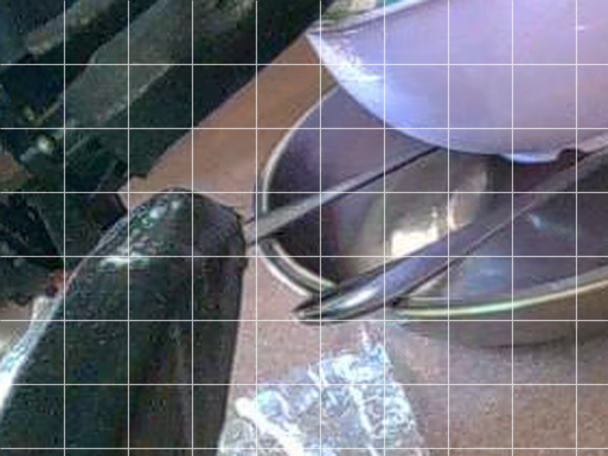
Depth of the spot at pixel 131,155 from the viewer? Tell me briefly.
Around 195 mm.
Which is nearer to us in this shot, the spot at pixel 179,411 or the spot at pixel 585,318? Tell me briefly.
The spot at pixel 179,411.
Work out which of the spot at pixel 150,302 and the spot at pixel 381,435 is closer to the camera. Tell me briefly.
The closer one is the spot at pixel 150,302.
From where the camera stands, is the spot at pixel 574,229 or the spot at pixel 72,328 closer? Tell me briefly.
The spot at pixel 72,328 is the nearer one.
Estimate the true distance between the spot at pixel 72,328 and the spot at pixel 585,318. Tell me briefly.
They're about 134 mm apart.
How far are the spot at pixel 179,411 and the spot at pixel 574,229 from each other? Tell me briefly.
Estimated: 180 mm.
